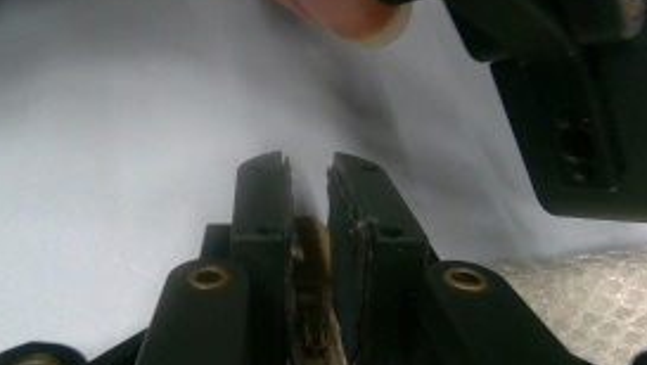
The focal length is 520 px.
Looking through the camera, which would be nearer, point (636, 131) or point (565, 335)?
point (636, 131)

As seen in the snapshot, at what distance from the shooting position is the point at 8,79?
124 millimetres

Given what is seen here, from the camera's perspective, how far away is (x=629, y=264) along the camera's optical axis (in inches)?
4.58

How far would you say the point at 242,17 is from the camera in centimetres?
13.9

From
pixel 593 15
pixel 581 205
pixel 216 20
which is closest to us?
pixel 593 15

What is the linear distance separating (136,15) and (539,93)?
105 mm

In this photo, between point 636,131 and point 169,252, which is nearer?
point 636,131

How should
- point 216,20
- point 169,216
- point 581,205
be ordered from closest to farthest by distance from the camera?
point 581,205
point 169,216
point 216,20

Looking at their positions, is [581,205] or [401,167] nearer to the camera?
[581,205]

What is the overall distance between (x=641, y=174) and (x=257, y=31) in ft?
0.31

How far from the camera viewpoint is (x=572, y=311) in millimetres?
111

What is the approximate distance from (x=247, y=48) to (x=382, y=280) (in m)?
0.09

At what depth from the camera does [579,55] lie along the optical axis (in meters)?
0.07

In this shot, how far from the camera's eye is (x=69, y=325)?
10.3 cm

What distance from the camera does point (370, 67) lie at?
13.7cm

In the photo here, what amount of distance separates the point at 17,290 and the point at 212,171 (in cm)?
5.0

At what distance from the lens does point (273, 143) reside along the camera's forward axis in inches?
4.92

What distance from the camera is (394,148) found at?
0.13 metres

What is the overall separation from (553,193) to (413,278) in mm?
37

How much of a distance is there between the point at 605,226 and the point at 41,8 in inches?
6.03

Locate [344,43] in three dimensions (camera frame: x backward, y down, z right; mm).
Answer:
(-139, -37, 5)

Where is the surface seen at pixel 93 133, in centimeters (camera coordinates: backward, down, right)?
(-12.1, -1.2, -5.7)

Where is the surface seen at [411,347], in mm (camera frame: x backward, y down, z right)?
(-75, 23, 12)
